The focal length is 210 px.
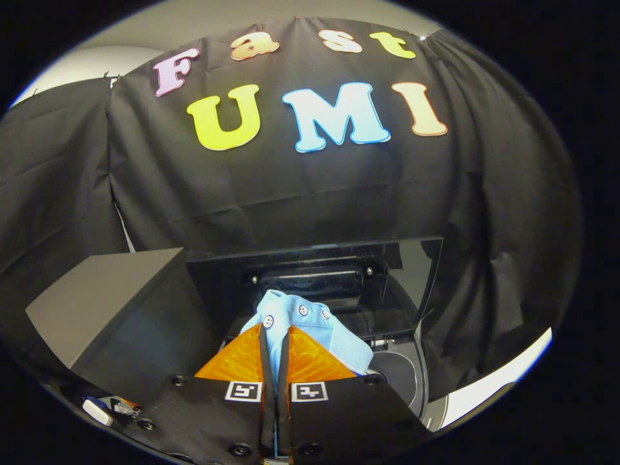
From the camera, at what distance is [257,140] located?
71.9cm

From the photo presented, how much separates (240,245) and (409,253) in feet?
2.521

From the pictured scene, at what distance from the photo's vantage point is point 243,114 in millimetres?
679

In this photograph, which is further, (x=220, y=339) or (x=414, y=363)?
(x=220, y=339)

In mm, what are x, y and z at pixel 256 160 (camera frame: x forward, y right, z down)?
(751, -198, -320)

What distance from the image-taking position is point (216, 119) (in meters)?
0.682

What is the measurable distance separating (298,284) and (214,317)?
0.188 m

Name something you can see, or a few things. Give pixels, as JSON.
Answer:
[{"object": "washing machine", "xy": [409, 381]}, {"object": "light blue shirt", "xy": [306, 323]}]

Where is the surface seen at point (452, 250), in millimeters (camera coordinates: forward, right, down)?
(822, 672, 87)

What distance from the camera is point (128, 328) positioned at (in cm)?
16.1

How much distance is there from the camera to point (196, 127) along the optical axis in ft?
2.262

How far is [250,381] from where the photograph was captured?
6.4cm

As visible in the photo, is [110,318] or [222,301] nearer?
[110,318]

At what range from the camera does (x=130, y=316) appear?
0.173 meters

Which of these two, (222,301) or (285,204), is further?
(285,204)

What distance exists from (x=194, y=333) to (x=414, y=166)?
87.9cm

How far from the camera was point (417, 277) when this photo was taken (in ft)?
0.884

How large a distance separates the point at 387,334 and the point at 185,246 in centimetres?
90.6
